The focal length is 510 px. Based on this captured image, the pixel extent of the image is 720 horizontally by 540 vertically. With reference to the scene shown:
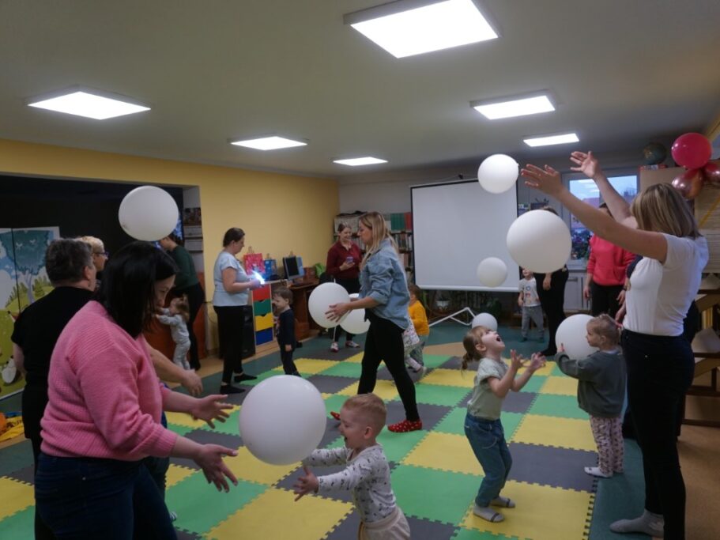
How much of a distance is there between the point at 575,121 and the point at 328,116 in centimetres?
268

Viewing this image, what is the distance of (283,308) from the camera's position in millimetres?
5025

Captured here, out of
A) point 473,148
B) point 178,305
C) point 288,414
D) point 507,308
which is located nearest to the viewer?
point 288,414

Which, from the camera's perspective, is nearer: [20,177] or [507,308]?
[20,177]

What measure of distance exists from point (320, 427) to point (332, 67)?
2355 millimetres

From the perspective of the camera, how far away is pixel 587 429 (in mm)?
3725

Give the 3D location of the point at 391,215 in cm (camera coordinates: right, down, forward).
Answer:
(57, -97, 914)

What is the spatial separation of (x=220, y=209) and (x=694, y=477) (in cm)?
607

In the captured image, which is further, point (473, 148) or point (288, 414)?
point (473, 148)

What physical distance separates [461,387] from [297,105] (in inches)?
117

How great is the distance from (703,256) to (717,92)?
3.32m

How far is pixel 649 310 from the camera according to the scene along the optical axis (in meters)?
1.99

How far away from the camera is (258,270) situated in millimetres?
7491

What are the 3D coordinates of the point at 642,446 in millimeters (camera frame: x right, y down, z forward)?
(1166, 725, 2098)

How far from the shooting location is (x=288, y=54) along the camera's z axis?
300cm

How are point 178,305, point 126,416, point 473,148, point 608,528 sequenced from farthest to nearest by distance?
point 473,148 > point 178,305 > point 608,528 > point 126,416

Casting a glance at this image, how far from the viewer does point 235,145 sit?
5.84m

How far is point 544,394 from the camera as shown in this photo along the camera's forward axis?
4.54 meters

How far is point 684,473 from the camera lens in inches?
120

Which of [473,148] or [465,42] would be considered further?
[473,148]

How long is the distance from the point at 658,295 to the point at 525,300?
476 cm

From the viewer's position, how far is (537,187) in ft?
6.16

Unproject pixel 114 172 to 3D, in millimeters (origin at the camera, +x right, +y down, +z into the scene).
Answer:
(-2732, -1086, 5755)
